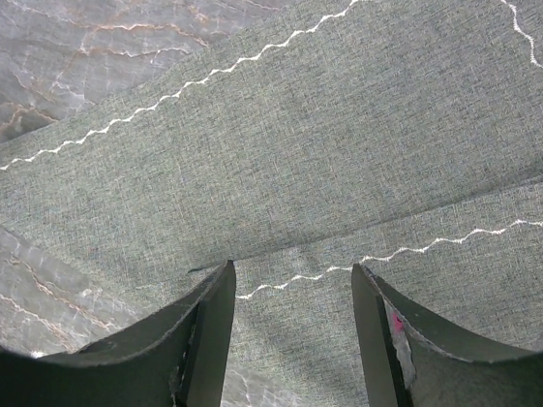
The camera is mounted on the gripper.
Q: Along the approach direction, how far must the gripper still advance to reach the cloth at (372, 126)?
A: Looks like 13.0 centimeters.
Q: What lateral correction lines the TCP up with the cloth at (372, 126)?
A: Around 5.2 centimeters to the right.
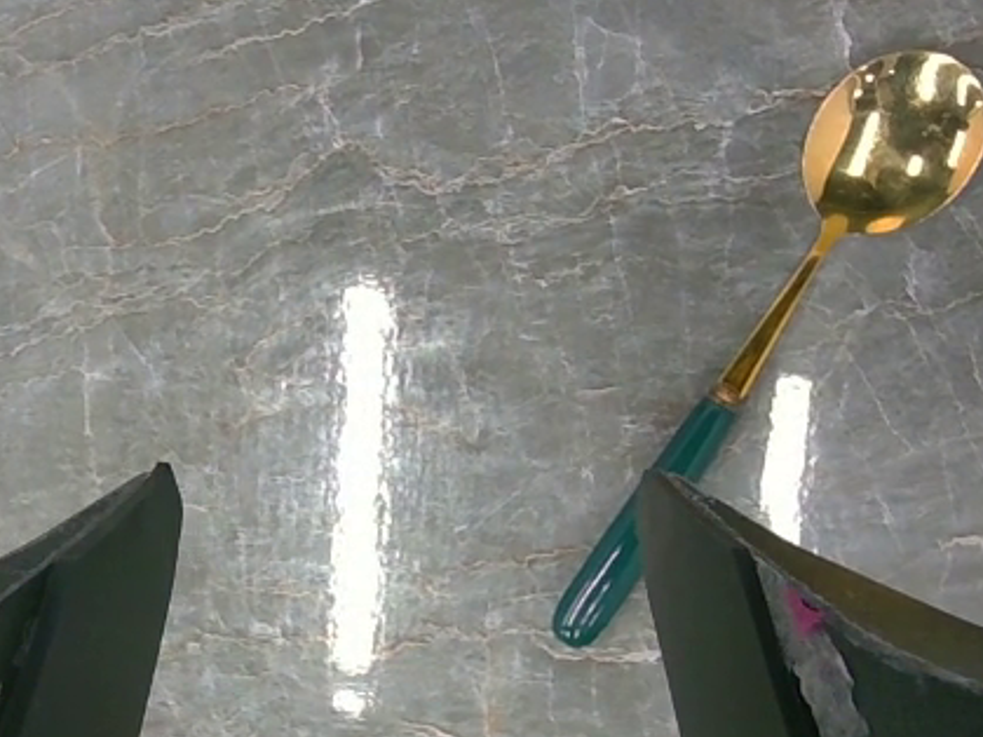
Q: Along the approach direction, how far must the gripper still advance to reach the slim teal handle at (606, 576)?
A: Looks like 4.4 centimeters.
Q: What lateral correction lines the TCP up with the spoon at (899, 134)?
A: Around 11.8 centimeters to the right.
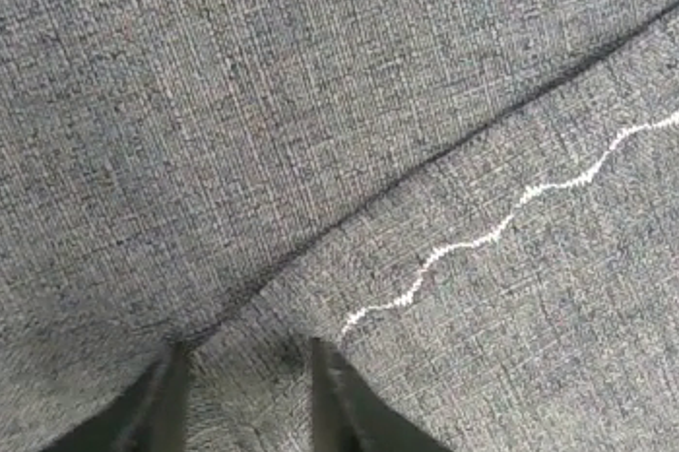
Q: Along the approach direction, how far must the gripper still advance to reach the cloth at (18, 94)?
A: Looks like 2.8 centimeters.
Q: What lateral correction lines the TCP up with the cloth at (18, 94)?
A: Around 4.0 centimeters to the left.
